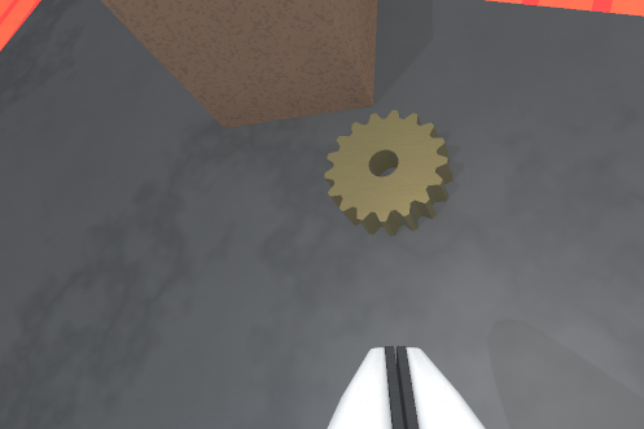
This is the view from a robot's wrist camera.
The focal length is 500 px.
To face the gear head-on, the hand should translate 0.01 metres to the right and 0.00 metres up.
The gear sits 0.19 metres from the camera.
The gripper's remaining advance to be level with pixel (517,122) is 0.11 metres.
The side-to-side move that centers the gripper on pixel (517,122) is 0.06 metres to the right.
